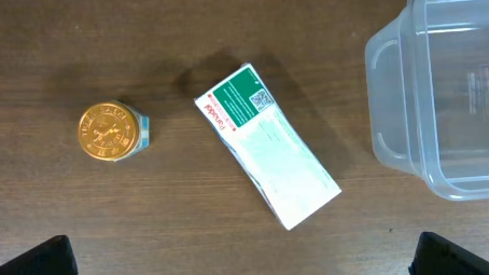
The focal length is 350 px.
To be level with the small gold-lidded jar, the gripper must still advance 5 in.
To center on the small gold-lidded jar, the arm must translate left.
